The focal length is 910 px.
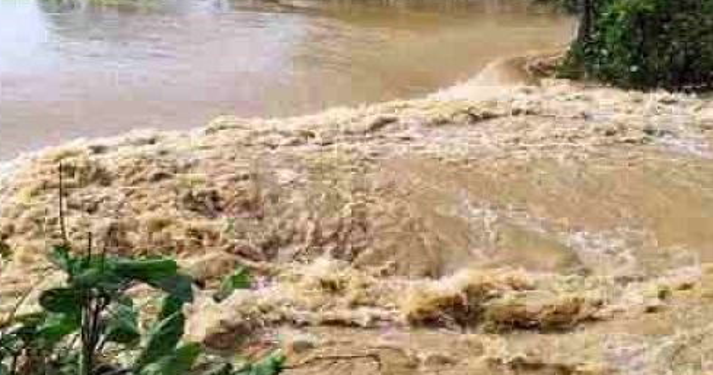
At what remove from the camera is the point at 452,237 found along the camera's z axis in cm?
514

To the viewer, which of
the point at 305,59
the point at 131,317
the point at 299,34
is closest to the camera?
the point at 131,317

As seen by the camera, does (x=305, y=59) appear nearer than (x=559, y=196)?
No

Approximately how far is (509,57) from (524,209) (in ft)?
20.7

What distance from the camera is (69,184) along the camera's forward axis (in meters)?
5.65

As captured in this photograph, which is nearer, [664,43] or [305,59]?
[664,43]

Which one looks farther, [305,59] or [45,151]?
[305,59]

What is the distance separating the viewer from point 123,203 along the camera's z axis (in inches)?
213

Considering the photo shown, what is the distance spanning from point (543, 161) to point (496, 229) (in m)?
1.34

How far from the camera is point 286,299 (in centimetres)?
418

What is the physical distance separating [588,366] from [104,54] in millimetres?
10692

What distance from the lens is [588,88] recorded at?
9484 millimetres

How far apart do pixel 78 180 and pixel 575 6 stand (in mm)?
6706

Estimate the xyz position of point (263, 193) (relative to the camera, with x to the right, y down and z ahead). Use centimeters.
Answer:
(-57, 4, 556)

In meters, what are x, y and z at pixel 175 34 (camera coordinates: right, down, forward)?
(-3.10, -2.62, 15.51)

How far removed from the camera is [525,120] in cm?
759

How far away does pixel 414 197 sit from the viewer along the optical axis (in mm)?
5621

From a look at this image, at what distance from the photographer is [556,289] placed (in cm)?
432

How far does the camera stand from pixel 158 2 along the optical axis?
23.3 meters

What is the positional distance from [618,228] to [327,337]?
85.6 inches

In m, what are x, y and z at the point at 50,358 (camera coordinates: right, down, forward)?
(-0.49, 0.27, 1.45)

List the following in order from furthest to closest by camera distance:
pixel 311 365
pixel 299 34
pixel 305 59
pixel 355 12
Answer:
pixel 355 12 > pixel 299 34 > pixel 305 59 > pixel 311 365

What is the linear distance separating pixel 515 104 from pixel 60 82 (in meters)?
5.48
